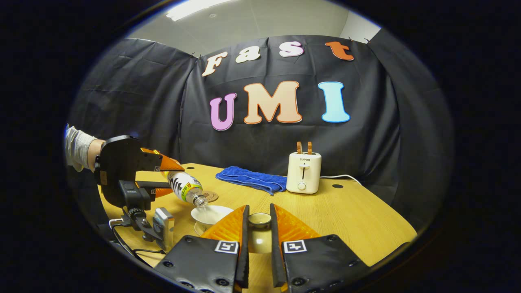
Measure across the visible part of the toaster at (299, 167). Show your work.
Physical size ≈ 12.7 cm
Edge pixels: (287, 166), (321, 169)
Apparent size = √((321 − 287)² + (169 − 166)²) = 34 px
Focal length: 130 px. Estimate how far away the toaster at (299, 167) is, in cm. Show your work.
Depth = focal length × physical size ÷ apparent size = 130 × 12.7 ÷ 34 = 48.6 cm
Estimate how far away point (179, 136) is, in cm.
116.2
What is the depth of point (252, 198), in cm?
42.0
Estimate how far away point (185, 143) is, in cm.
114.3
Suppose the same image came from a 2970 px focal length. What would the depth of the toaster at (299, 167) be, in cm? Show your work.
Depth = focal length × physical size ÷ apparent size = 2970 × 12.7 ÷ 34 = 1109.4 cm
